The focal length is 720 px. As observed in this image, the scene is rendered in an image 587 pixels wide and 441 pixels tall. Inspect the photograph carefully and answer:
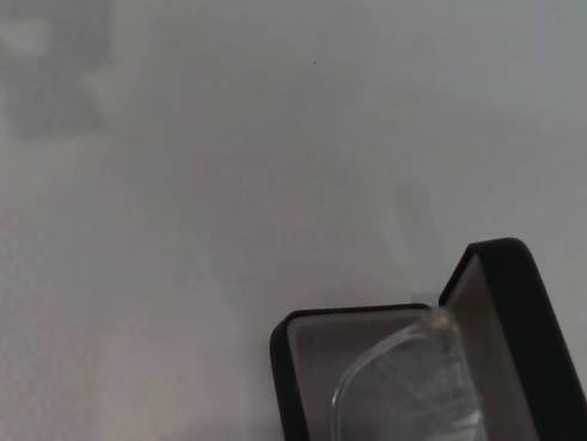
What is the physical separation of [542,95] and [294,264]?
190 millimetres

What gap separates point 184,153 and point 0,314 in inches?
3.65

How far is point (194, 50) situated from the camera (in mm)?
318

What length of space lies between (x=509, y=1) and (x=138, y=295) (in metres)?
0.30

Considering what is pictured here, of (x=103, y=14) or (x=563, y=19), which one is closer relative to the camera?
(x=103, y=14)

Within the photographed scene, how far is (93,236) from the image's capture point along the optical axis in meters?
0.26

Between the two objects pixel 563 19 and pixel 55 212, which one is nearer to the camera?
pixel 55 212

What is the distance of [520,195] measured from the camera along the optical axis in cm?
34.0

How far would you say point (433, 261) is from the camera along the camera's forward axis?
30.2 cm

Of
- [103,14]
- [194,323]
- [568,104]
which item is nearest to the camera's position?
[194,323]

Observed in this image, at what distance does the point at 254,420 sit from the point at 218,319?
0.04 metres

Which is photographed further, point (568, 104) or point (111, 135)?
point (568, 104)

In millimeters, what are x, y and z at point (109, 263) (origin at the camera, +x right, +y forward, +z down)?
(-64, 255, 15)

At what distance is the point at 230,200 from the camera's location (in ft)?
0.93

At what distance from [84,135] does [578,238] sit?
22.6 cm

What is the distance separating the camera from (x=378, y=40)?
1.191ft

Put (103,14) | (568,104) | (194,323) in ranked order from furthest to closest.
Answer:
(568,104) > (103,14) > (194,323)

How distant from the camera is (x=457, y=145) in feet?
1.12

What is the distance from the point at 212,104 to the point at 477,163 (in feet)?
0.42

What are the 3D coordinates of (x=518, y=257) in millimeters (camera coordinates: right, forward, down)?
(66, 213, 11)

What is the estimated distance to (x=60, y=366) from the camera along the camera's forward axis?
233 millimetres

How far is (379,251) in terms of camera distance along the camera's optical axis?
29.6 centimetres

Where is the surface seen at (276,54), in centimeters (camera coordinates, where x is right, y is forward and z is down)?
(-0.8, 33.3, -7.7)
